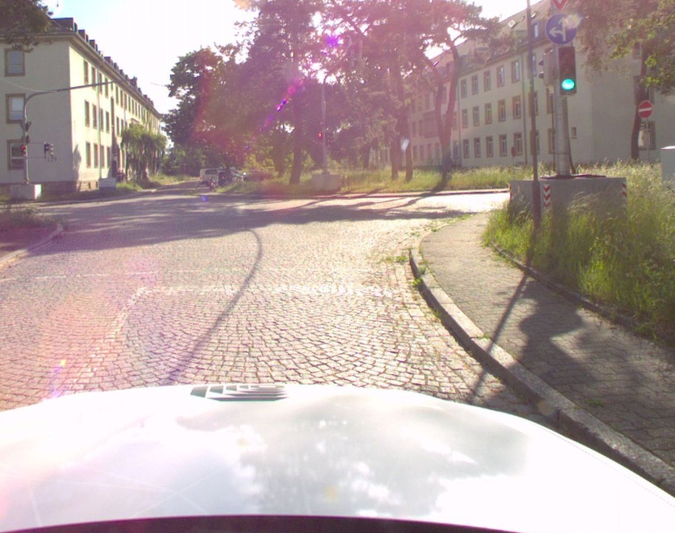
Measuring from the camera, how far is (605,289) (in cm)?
628

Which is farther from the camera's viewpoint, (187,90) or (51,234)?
(187,90)

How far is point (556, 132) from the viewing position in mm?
53666

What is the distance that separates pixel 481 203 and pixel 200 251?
601 inches

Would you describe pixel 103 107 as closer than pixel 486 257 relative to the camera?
No

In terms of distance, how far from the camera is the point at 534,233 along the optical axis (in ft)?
29.9

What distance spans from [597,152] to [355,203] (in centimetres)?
3105

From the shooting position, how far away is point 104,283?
768 centimetres

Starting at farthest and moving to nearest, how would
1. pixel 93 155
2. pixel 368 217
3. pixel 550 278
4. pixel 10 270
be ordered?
pixel 93 155 → pixel 368 217 → pixel 10 270 → pixel 550 278

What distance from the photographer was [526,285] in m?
7.40

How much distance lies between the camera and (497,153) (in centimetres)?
6316

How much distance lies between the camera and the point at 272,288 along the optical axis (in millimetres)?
7635

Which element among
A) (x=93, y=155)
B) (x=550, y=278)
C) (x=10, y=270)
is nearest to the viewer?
(x=550, y=278)

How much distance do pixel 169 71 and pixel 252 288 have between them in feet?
163

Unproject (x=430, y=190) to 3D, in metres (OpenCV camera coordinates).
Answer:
(4.72, -4.08, 31.94)

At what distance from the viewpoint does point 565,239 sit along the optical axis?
322 inches

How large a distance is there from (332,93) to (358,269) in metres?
27.4

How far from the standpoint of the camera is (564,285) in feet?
23.1

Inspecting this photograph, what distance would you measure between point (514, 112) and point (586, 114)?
1105 centimetres

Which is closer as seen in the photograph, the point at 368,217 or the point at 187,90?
the point at 368,217

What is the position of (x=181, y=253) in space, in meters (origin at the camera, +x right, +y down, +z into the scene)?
(-2.83, -0.20, 10.19)

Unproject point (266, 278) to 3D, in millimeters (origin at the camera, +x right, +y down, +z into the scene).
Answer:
(-1022, 160, 8148)

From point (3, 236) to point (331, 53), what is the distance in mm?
26420
